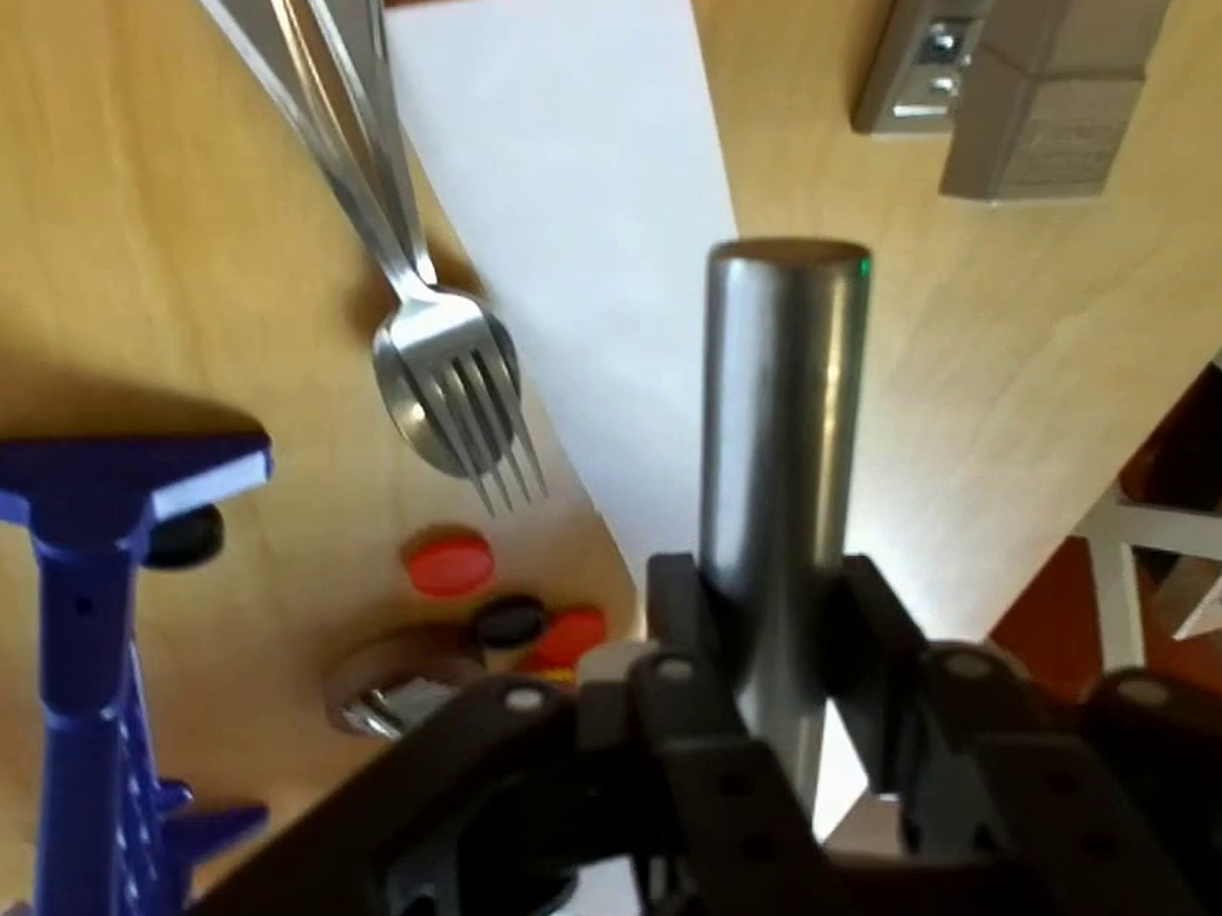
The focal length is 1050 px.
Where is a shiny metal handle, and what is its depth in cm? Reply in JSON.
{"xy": [791, 285], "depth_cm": 13.7}
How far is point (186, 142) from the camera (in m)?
0.244
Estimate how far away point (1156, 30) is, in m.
0.218
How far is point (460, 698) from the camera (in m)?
0.121
